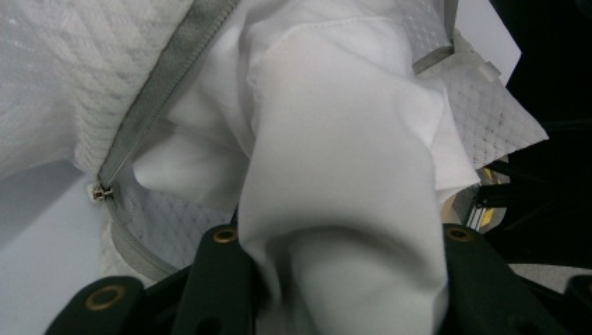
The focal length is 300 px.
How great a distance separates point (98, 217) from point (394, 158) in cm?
12.8

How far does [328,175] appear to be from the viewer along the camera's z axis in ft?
0.208

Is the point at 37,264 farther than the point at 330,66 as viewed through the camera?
Yes

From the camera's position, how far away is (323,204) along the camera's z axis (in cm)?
6.3

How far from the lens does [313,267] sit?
6.6 cm

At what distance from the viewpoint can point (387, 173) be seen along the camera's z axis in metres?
0.062

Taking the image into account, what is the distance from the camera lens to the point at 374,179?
62mm

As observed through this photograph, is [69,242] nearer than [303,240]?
No

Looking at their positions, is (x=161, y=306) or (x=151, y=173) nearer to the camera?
(x=161, y=306)

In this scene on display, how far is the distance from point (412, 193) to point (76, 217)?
143 mm

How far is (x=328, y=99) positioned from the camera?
66 mm

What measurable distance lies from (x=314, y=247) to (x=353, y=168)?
1.9 centimetres

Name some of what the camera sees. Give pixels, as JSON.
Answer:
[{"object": "grey zipper", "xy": [159, 91]}]

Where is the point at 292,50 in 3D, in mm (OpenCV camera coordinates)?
(-1, -26, 68)

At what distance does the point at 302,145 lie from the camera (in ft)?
0.213

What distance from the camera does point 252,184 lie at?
0.225ft

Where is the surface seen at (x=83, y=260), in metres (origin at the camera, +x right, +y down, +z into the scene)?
(-0.095, 0.041, 0.133)

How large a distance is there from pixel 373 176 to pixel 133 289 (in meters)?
0.055
